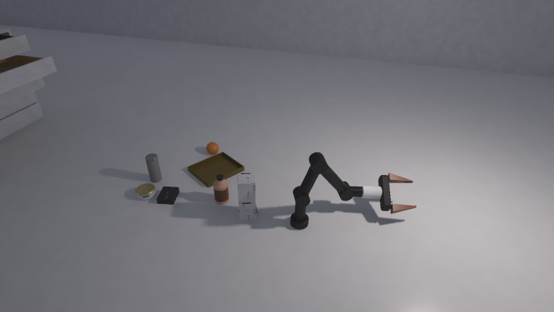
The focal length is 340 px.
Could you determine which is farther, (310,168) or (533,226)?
(533,226)

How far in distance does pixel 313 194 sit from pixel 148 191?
28.67 inches

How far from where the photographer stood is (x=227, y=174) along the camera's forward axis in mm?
1603

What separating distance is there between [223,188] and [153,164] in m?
0.365

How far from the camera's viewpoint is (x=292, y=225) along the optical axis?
134.0cm

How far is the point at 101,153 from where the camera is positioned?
69.71 inches

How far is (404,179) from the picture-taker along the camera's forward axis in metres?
1.394

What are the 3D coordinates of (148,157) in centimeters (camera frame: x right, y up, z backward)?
(-57.5, -0.9, -150.5)

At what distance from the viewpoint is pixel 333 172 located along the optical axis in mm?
1264

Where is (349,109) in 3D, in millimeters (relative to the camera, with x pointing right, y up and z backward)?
(500, 317, -2302)

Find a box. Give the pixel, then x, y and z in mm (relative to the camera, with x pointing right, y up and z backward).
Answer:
(247, 196), at (-116, -158, -1309)

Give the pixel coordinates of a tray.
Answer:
[214,168]

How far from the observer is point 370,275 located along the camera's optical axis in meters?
1.163

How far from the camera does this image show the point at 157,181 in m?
1.566

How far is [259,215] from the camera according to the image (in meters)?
1.404

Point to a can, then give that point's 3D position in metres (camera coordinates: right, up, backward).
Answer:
[145, 192], at (-0.572, -0.157, -1.458)

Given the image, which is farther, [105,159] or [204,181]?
[105,159]

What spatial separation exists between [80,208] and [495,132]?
7.536ft

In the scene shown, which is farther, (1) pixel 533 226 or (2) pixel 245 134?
(2) pixel 245 134

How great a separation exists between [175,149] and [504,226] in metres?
1.581

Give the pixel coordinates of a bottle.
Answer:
(221, 190)
